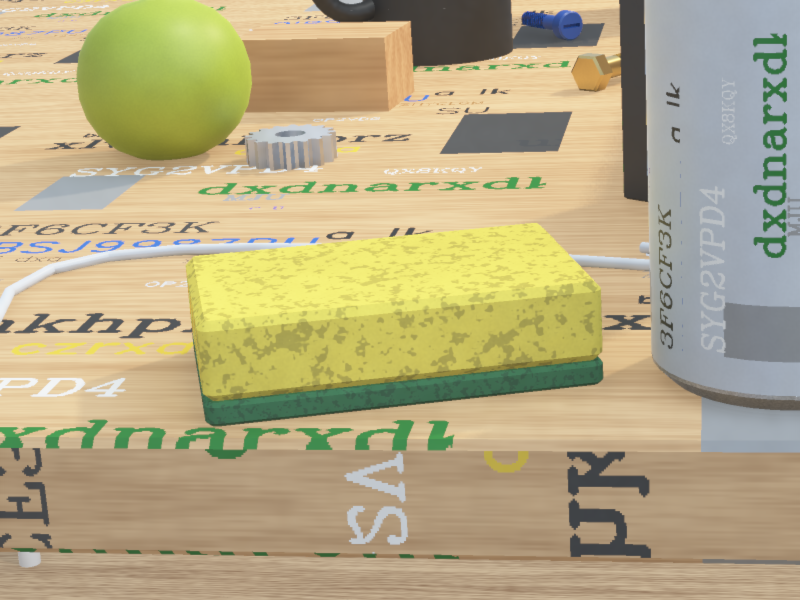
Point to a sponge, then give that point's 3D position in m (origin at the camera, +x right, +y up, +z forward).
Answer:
(390, 323), at (-0.002, -0.005, 0.422)

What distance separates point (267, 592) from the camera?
224.0 centimetres

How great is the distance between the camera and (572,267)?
0.441 meters

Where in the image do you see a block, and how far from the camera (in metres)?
(329, 66), 0.782 metres

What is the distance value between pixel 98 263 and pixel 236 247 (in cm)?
4.3

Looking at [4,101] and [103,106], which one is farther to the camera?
[4,101]

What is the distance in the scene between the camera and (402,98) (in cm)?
80.3

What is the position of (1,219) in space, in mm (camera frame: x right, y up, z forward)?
(-139, 28, 634)

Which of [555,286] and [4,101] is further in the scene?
[4,101]

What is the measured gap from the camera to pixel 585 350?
16.99 inches

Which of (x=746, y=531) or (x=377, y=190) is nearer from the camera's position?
(x=746, y=531)

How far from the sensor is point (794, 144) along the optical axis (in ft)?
1.278

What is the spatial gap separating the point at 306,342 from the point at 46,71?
1.837ft

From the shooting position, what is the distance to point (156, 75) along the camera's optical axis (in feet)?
2.211

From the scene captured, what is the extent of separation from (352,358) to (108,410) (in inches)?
2.48

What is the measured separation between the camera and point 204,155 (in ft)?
2.350

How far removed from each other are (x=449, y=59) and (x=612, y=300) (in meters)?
0.404

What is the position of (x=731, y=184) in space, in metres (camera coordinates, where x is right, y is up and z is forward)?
(0.073, 0.025, 0.397)

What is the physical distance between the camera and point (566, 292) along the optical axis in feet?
1.401
